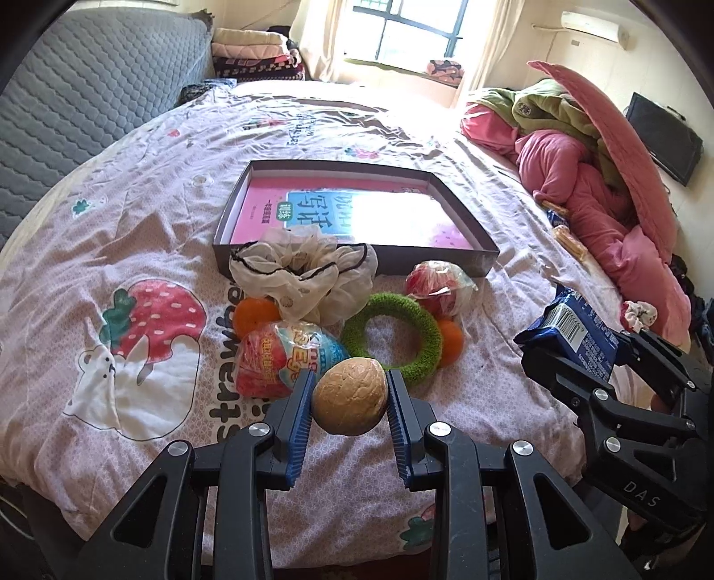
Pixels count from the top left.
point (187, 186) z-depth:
32.3 centimetres
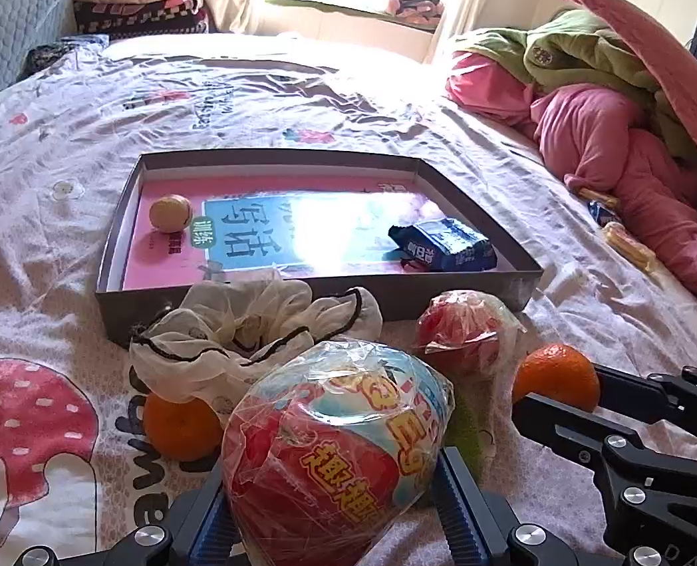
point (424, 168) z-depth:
44.8 centimetres
